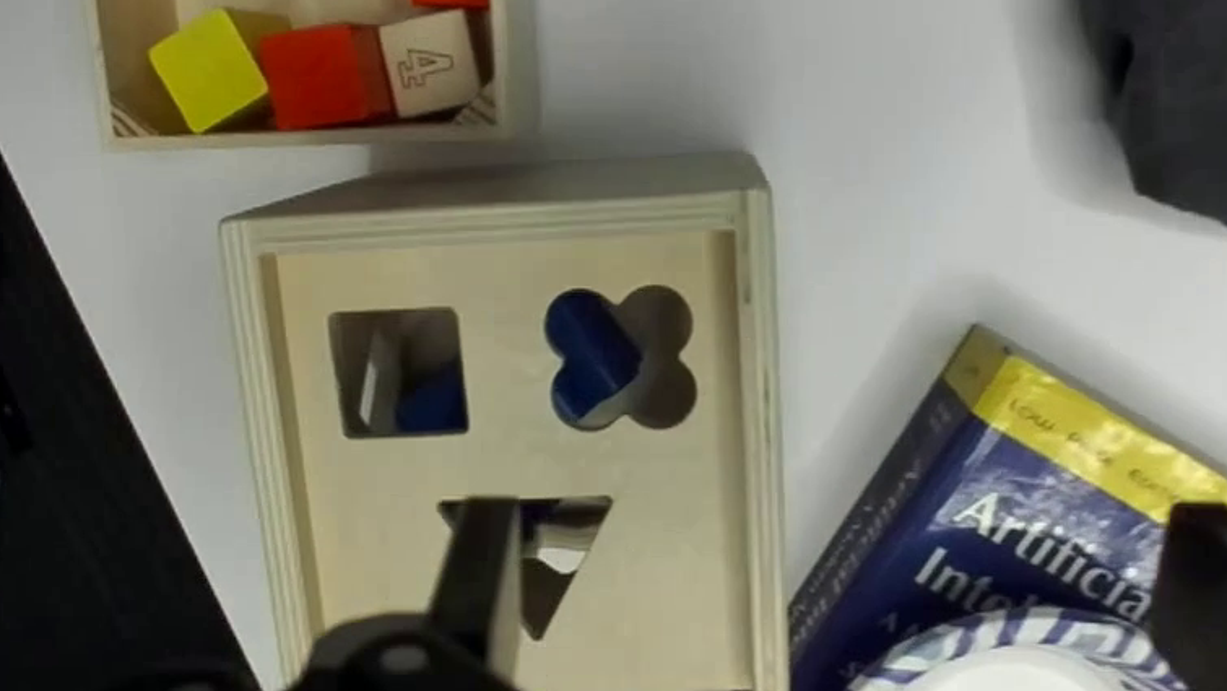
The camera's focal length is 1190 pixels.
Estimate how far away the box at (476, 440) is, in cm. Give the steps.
Actual size ≈ 13.9 cm
Edge pixels: (252, 451), (778, 427)
Size in the image = √((778 − 252)² + (451 − 427)²) = 527 px
Depth = focal length × actual size / size in the image = 1190 × 13.9 / 527 = 31.4 cm
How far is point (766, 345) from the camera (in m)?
0.299
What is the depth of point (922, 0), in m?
0.405
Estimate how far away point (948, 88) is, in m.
0.412
